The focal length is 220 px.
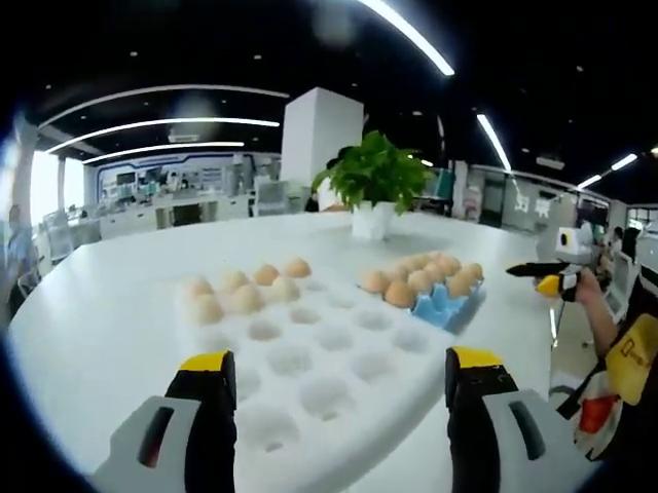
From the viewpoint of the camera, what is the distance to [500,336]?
0.753 feet

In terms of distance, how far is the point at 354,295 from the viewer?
0.286 meters

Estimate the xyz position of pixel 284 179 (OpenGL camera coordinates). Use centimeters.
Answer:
(-94.3, 128.7, -374.1)

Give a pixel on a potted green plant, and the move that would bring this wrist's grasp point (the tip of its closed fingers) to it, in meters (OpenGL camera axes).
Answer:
(372,184), offset (0.107, 0.239, -0.476)

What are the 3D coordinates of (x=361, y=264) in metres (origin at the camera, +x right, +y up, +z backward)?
(0.057, -0.032, -0.491)

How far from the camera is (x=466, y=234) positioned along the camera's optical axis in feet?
3.133

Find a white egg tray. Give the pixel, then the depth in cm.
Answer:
(308, 354), 17.9 cm

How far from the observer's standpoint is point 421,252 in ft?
1.998

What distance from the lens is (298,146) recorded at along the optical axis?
3305mm

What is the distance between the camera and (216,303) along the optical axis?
0.700ft

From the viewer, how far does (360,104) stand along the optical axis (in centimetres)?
333.6

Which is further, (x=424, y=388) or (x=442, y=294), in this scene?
(x=442, y=294)

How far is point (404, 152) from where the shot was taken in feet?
1.986

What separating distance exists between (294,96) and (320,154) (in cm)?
140.8

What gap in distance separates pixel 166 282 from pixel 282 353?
0.319 metres

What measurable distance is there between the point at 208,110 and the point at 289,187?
8.735 feet

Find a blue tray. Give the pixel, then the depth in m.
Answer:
(445, 306), 0.273 m

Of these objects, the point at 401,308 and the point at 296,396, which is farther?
the point at 401,308

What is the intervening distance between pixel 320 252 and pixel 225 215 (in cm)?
229.7

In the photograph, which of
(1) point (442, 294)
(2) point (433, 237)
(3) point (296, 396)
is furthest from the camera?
(2) point (433, 237)
